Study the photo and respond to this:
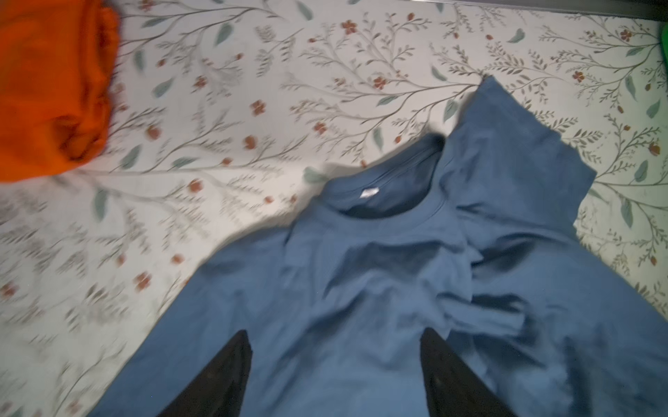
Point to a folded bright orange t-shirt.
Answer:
[47,91]

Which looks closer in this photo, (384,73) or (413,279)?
(413,279)

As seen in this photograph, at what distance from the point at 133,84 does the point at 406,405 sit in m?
0.44

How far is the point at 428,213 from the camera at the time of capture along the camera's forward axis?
0.24 m

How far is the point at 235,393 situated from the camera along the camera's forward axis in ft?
0.27

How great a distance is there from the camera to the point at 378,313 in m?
0.24

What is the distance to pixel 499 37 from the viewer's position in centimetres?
29.9

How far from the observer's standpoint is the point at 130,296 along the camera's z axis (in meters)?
0.24

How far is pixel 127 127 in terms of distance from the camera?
10.14 inches

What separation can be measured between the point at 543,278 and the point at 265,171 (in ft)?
1.09

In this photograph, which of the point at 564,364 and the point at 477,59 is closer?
the point at 564,364

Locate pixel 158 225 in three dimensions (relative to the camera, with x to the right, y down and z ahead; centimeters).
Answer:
(-18.8, 1.7, 24.9)

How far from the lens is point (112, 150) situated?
0.834 feet

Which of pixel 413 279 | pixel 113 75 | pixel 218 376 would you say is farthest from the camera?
pixel 113 75

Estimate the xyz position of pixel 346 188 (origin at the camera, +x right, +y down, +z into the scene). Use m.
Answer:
(0.013, -0.021, 0.258)

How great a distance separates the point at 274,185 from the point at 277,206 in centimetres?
2.3

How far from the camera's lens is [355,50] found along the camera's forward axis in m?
0.28

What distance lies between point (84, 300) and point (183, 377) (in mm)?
125
